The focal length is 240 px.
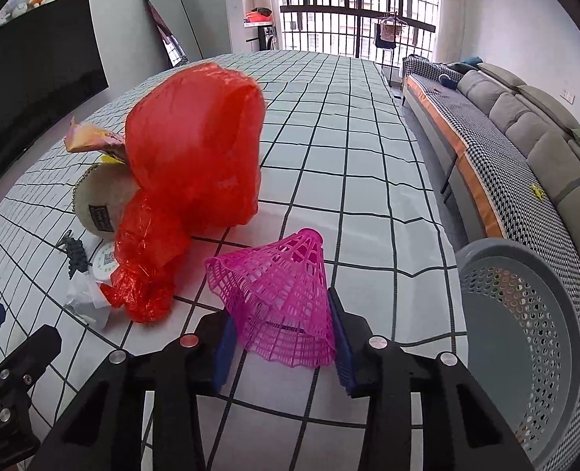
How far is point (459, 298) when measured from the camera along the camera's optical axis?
0.11 metres

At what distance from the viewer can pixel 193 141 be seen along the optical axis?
84 mm

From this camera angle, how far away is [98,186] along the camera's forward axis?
12.2 cm

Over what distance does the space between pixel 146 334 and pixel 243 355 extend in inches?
2.43

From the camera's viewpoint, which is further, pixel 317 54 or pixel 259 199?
pixel 317 54

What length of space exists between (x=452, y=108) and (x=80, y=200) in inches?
72.08

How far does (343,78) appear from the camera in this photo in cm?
43.9

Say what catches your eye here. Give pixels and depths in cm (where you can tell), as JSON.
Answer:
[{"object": "pink plastic shuttlecock", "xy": [281, 298], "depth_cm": 10.4}, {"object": "grey perforated bin", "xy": [526, 342]}, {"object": "bag", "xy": [198, 156], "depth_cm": 8.9}, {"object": "grey sofa", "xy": [518, 128]}]

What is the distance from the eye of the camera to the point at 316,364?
4.31 inches

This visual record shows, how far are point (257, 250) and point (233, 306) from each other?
0.03 meters

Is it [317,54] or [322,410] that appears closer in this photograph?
[322,410]

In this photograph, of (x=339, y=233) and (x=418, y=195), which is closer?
(x=339, y=233)

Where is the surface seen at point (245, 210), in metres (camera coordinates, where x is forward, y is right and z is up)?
(0.122, -0.023, 0.013)

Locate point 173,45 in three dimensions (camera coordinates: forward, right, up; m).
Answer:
(1.423, -0.984, 1.645)

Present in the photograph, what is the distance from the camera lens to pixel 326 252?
0.509 feet

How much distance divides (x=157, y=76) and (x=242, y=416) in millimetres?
1050

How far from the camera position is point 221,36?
1.57 metres

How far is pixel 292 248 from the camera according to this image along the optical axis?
117 mm
